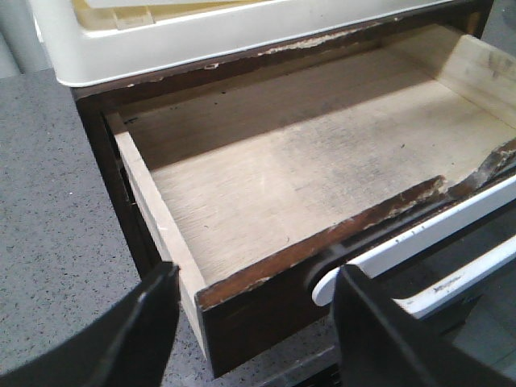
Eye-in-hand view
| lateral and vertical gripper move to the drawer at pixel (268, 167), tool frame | Right by 10 mm / down by 29 mm |
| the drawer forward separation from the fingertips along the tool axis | 194 mm |
